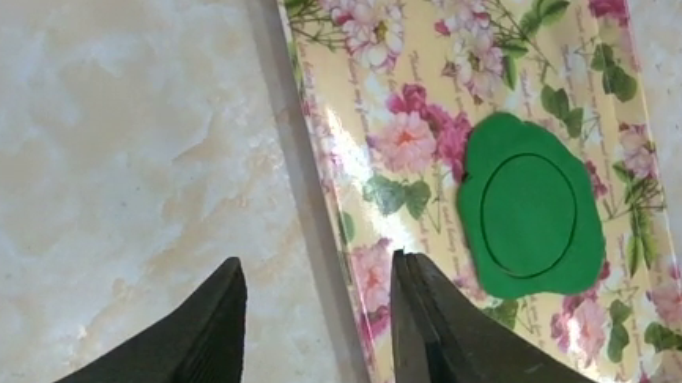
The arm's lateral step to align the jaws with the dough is 10.8 centimetres right.
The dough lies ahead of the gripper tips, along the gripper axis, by 14.3 centimetres.
